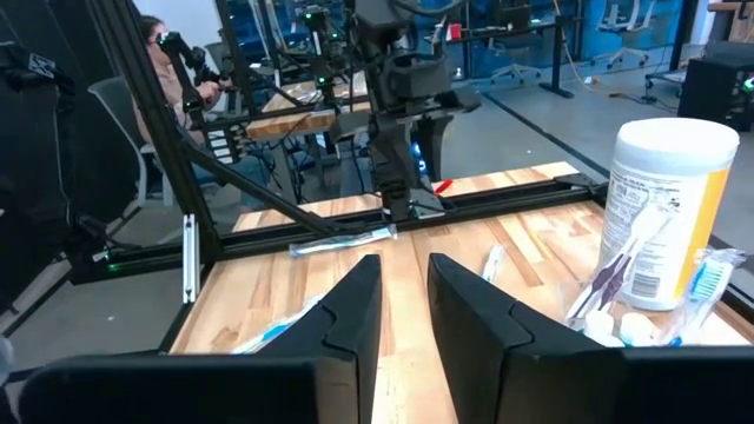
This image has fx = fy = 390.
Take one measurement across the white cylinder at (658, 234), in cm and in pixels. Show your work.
Physical span ~ 22.4 cm
Opposite edges: (644, 307), (682, 118)
Apparent span = sqrt((682 - 644)**2 + (307 - 118)**2) = 193 px
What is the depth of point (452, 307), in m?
0.089
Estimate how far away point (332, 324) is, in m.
0.066
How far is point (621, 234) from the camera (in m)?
0.454
